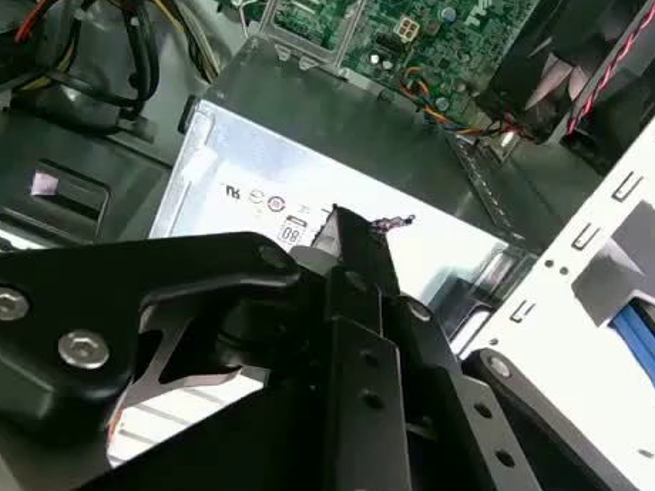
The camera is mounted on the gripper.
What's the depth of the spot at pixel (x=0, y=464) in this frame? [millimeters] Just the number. 63
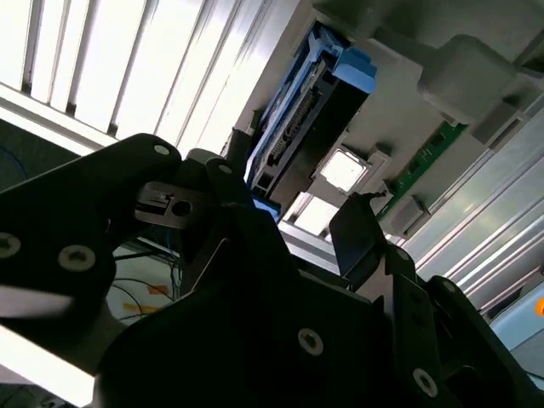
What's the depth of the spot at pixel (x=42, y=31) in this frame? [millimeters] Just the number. 270
